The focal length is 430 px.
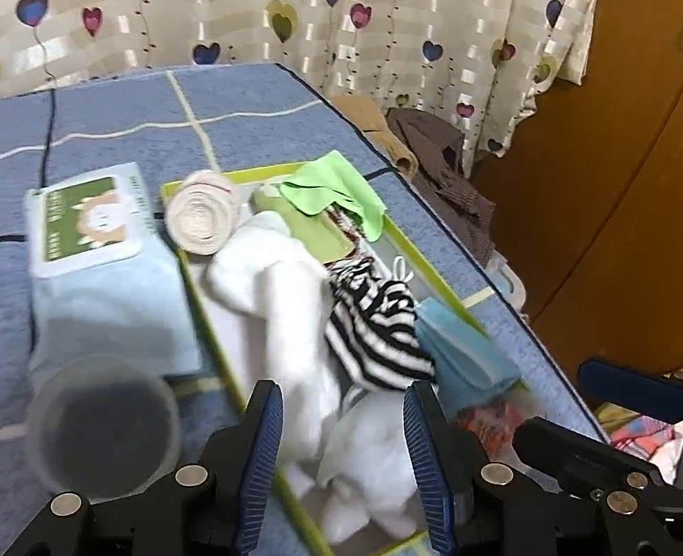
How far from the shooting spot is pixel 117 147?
372 mm

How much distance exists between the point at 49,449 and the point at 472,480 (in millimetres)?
161

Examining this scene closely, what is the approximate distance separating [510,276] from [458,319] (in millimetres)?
705

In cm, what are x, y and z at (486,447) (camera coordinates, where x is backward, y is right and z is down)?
(-20.3, 7.7, 8.9)

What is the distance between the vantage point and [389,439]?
0.589 ft

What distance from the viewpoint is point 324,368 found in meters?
0.21

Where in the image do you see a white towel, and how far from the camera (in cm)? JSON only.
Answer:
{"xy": [273, 298], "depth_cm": 21.9}

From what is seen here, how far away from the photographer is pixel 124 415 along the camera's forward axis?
15.7cm

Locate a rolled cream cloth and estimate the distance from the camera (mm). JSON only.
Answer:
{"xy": [203, 218], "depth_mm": 254}

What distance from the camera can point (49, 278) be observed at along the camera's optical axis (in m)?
0.17

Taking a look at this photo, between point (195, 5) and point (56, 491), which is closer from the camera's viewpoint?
point (56, 491)

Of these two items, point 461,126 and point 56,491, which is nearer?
point 56,491

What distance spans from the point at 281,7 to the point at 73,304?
61.8 cm

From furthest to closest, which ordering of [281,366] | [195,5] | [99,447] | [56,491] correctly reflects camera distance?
1. [195,5]
2. [281,366]
3. [99,447]
4. [56,491]

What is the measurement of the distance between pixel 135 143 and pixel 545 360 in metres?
0.42

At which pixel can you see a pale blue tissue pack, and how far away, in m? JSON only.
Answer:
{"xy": [99, 264], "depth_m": 0.187}

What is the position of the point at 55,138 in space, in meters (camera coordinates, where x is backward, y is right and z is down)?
(-0.366, -0.306, -0.151)

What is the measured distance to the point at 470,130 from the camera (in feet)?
3.09

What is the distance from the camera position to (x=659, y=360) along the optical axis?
778mm

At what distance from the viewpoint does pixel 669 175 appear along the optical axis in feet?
2.20
